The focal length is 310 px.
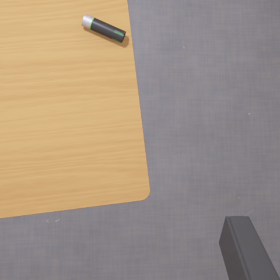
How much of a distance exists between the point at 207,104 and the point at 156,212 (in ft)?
0.456

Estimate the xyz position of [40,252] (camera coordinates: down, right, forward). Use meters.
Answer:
(0.122, -0.108, 0.340)

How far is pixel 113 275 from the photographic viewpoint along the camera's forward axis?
1.132 feet

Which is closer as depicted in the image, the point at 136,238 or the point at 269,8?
the point at 136,238

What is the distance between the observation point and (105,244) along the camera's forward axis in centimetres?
34.7

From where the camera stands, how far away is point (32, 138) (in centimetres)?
34.9

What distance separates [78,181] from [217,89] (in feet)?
0.640

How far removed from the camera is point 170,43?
37.5 centimetres

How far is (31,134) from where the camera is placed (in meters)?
0.349

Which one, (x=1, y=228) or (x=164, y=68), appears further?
(x=164, y=68)

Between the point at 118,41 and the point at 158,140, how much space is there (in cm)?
12.3

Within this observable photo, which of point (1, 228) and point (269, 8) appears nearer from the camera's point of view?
point (1, 228)

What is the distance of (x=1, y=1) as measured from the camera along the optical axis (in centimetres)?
35.9

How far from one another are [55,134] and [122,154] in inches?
3.12

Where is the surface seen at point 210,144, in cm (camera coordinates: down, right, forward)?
(0.5, 8.2, 36.9)

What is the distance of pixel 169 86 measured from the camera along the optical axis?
0.371m

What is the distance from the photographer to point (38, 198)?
34.4 cm

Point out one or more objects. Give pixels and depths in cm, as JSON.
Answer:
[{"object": "battery", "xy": [103, 28], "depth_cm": 35.4}]
